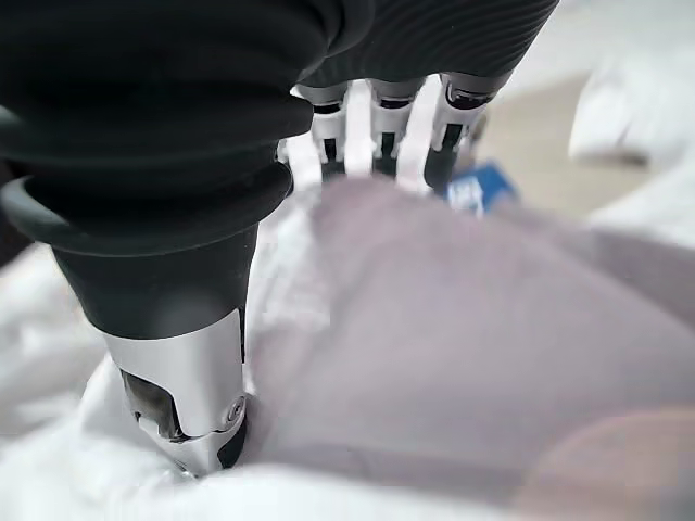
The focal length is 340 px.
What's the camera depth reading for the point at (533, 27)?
The depth is 0.081 metres.
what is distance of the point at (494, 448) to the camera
0.099 metres or so.
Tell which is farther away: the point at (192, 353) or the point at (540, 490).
That would be the point at (540, 490).
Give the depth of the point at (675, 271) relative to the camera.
The depth is 0.118 metres.
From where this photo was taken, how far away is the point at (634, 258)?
The camera is 0.126 metres from the point at (634, 258).
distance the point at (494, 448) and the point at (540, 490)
That's roughly 0.014 metres.
